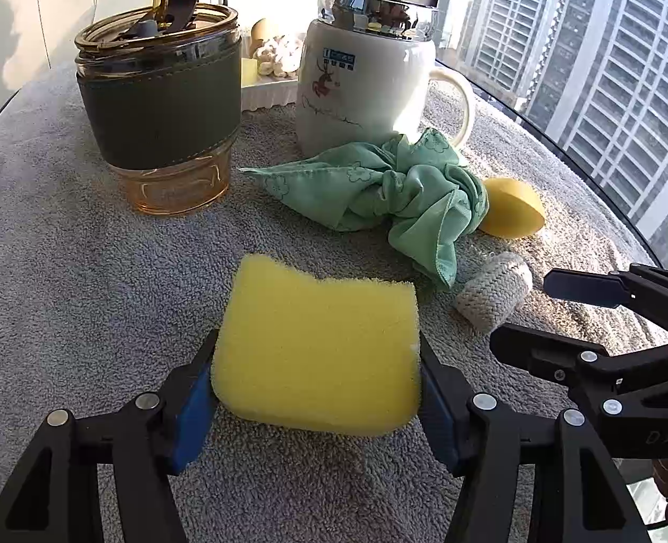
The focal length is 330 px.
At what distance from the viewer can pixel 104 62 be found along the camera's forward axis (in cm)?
8.9

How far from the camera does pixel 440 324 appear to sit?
0.513 ft

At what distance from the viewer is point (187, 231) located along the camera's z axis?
0.170 metres

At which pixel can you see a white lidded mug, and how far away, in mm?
[365,78], 159 mm

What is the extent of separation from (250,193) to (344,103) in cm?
7.8

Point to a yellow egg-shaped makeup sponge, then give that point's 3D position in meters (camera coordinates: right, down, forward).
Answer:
(513, 208), at (0.110, -0.036, 0.176)

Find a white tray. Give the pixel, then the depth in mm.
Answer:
(269, 89), 239 mm

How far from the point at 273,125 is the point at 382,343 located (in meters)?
0.211

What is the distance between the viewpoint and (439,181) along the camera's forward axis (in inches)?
5.98

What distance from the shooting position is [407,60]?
154 millimetres

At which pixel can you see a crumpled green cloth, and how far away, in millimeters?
(386, 190), 157 millimeters

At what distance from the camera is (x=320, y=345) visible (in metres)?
0.101

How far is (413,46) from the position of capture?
0.150 metres

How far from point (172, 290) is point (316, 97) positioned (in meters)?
0.139

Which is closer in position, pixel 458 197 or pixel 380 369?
pixel 380 369

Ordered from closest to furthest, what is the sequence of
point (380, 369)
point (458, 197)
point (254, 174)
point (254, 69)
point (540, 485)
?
point (540, 485)
point (380, 369)
point (458, 197)
point (254, 174)
point (254, 69)

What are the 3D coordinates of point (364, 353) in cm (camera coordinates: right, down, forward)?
(1.0, 2.6, 10.1)

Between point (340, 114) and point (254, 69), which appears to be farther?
point (254, 69)

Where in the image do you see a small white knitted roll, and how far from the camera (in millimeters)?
[495,296], 147 millimeters

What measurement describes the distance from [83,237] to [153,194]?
0.186 feet

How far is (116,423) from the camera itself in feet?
0.202

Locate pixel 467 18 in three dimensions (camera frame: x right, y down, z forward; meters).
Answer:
(0.377, -0.670, 0.634)
